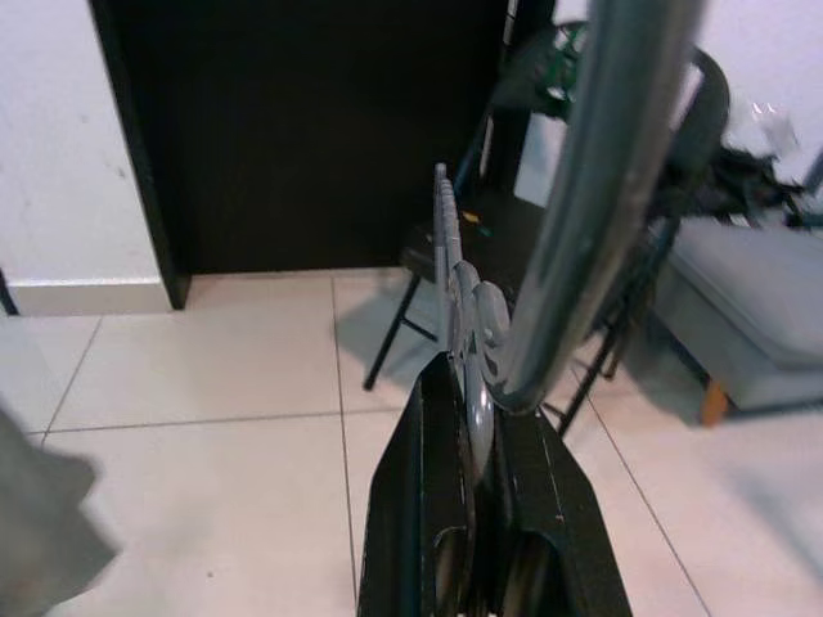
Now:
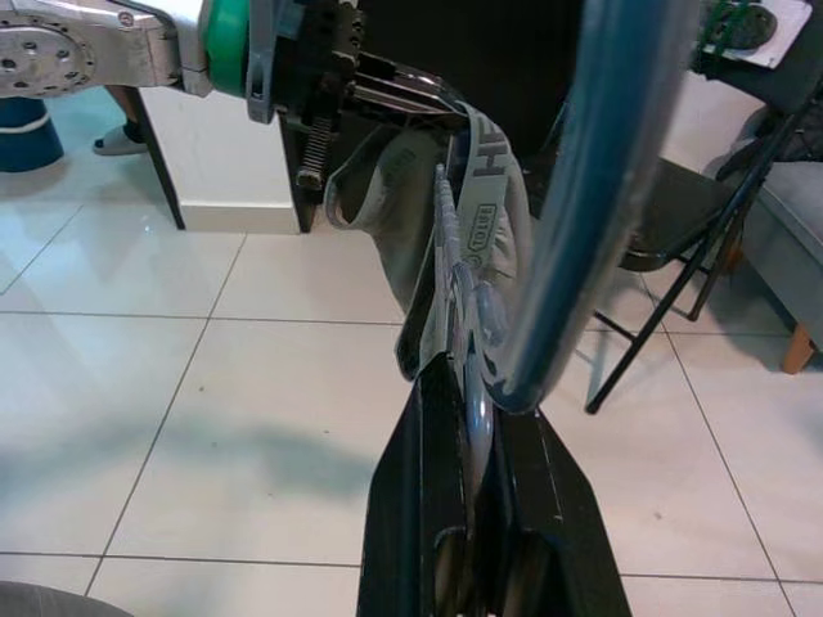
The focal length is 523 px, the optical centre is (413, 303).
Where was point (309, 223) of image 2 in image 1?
[182, 298]
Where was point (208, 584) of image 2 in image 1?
out of view
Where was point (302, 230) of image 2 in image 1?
[175, 307]
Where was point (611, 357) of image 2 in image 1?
hidden
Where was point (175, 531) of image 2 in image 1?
out of view
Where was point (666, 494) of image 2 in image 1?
hidden
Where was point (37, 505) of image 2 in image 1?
out of view
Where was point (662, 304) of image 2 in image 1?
[591, 370]
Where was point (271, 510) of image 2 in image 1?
out of view
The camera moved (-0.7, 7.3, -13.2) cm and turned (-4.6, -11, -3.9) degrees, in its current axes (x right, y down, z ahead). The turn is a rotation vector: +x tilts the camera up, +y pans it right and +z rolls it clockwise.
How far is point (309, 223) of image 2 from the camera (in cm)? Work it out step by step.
Same point in image 1: (182, 298)
Lens distortion: small
Without the rotation = (182, 298) rotated by (4.6, 11, 3.9) degrees = (295, 246)
Parallax in y = 246 − 223 = 23 px
Pixels from centre = 246 − 303 = -57 px
Depth = (focal length × move down − pixels from centre × move ahead) ÷ parallax = (523 × 7.3 − (-57) × (-13.2)) ÷ 23 = (3817.9 − 752.4) ÷ 23 = 3065.5 ÷ 23 = 133.3 cm
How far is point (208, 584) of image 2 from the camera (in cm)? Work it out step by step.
Same point in image 1: out of view, so can't triangulate
Depth by eye ≈ 80.2 cm
